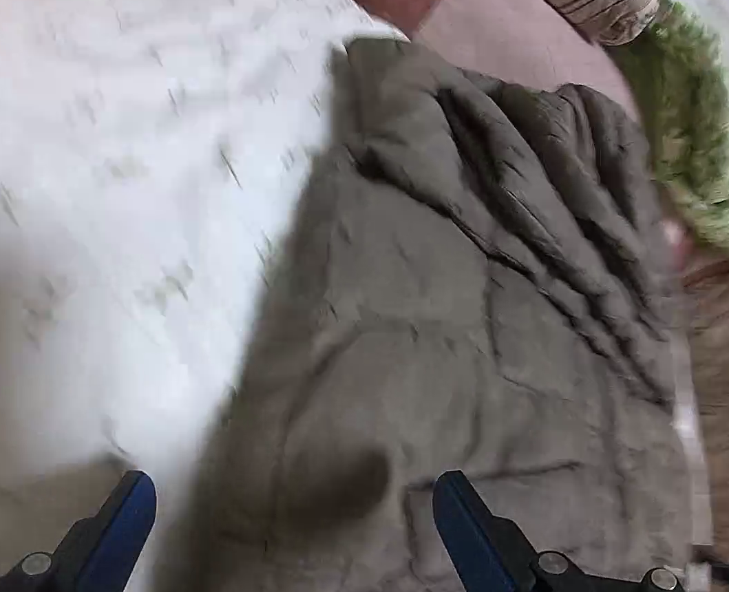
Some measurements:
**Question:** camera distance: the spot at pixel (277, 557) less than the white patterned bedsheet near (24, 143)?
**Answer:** yes

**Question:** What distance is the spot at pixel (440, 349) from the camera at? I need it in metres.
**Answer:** I'd say 0.18 m.

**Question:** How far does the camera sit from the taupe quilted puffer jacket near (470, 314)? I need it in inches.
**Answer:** 8 in or so.

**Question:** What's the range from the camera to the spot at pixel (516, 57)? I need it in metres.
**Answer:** Approximately 0.48 m.

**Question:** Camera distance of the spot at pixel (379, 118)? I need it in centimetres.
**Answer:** Its depth is about 22 cm.

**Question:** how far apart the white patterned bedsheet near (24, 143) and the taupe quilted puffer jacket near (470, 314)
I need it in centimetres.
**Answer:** Somewhere around 22 cm.

